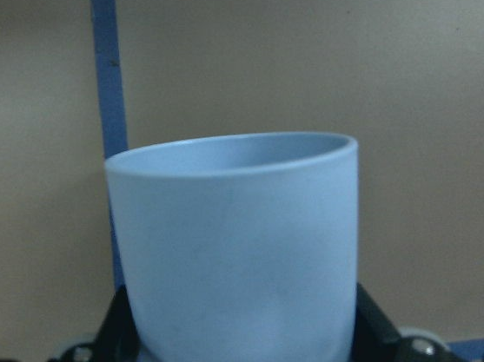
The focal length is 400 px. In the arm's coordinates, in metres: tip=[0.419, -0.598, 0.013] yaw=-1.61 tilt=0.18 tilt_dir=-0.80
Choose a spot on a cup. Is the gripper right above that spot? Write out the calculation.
Cup: pixel (235, 225)
Going straight down, the gripper lands at: (237, 300)
Offset right in the image ≈ -0.011 m
Offset up in the image ≈ 0.039 m
Image right, in the arm's axes = (cos(yaw), sin(yaw)) = (cos(-1.61), sin(-1.61)) = (-0.039, -0.999)
Image up, in the arm's axes = (-sin(yaw), cos(yaw)) = (0.999, -0.039)
Move = offset right * image right + offset up * image up = -0.011 * (-0.039, -0.999) + 0.039 * (0.999, -0.039) = (0.039, 0.009) m
Goal = tip + move = (0.419, -0.598) + (0.039, 0.009) = (0.458, -0.589) m
Distance to move = sqrt(0.039^2 + 0.009^2) = 0.040 m
Lined up (within 0.02 m)? 0.040 >= 0.02, so no
